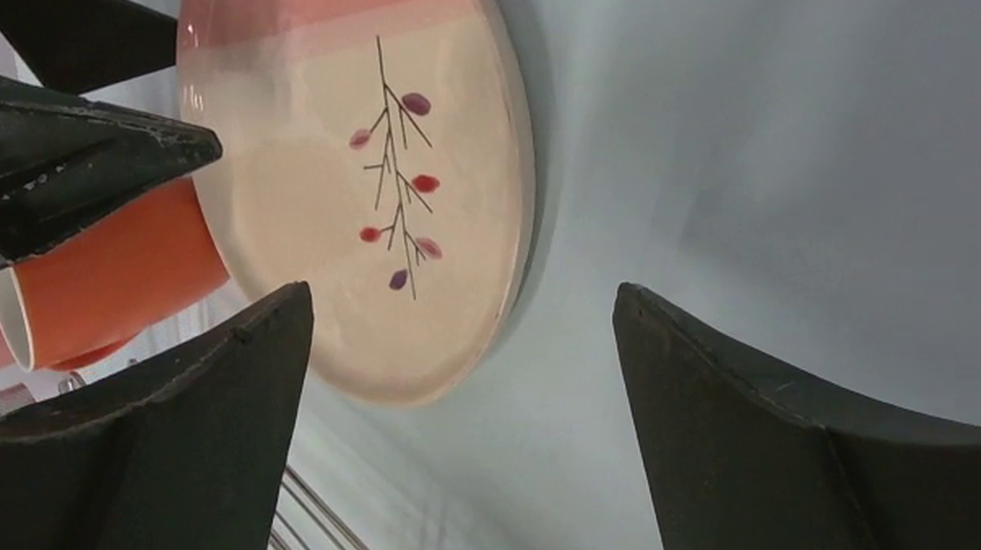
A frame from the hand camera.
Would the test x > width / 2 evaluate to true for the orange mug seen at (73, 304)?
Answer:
no
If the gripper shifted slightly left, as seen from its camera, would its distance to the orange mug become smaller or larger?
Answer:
smaller
